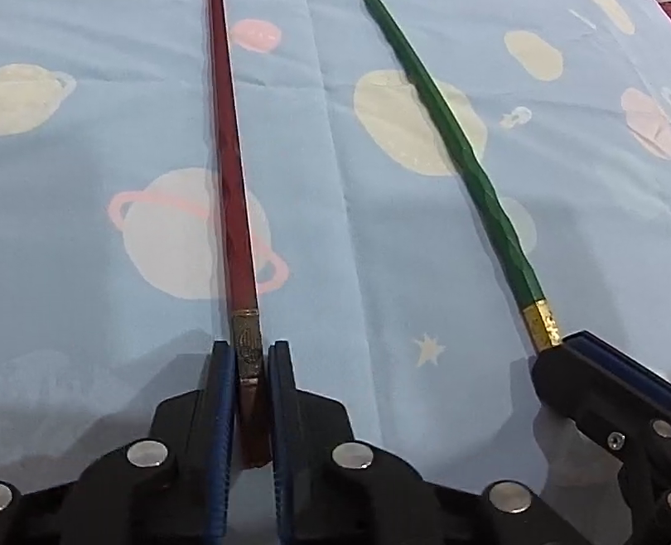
In the comparison between the spot at pixel (x=557, y=25) and the spot at pixel (x=231, y=418), the closer to the camera is the spot at pixel (x=231, y=418).
In the comparison between the spot at pixel (x=141, y=489) and the spot at pixel (x=521, y=415), the closer to the camera is the spot at pixel (x=141, y=489).
In the comparison between the spot at pixel (x=138, y=153) and the spot at pixel (x=212, y=431), the closer to the camera is the spot at pixel (x=212, y=431).
The vector from the spot at pixel (x=138, y=153) to the spot at pixel (x=557, y=25) has a length of 239 mm.
